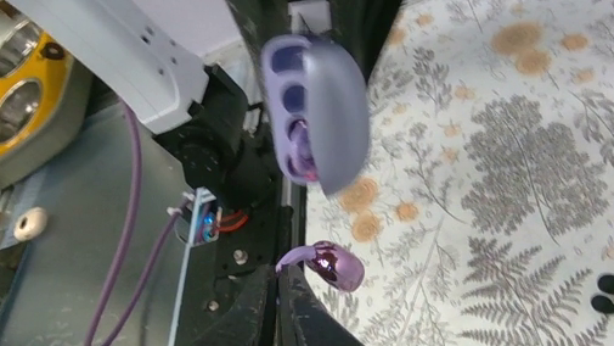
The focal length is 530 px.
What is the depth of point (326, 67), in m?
0.188
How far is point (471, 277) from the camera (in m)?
0.405
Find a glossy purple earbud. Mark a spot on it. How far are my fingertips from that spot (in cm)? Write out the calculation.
Where the fingertips would meet: at (279, 275), depth ≈ 14.9 cm
Glossy purple earbud: at (325, 256), depth ≈ 15.0 cm
Forward = object depth − fingertip depth = 15.0 − 14.9 = 0.1 cm
Right of the fingertips ≈ 1.3 cm
Down from the fingertips ≈ -0.5 cm
Distance = √(forward² + right² + down²) = √(0.1² + 1.3² + (-0.5)²) = 1.4 cm
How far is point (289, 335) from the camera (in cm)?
9.3
